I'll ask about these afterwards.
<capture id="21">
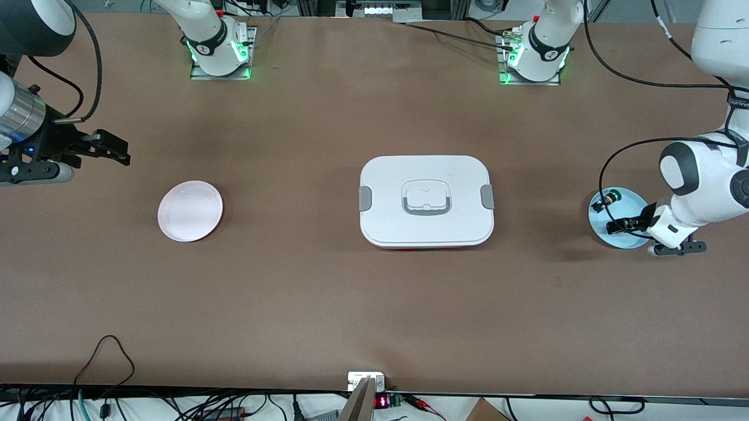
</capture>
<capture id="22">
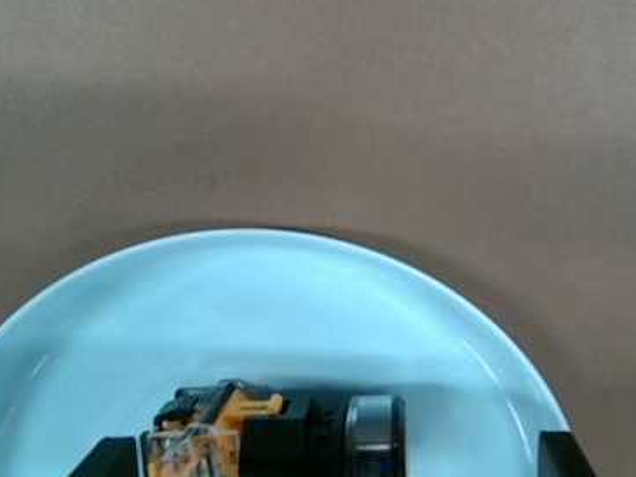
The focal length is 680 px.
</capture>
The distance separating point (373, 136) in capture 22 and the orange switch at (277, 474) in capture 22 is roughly 92 mm.
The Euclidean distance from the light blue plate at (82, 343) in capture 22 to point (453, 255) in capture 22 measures 110 mm.
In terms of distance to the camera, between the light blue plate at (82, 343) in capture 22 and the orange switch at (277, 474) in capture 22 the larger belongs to the light blue plate.
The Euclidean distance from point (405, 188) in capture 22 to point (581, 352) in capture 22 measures 73 mm.
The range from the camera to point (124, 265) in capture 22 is 186 mm.
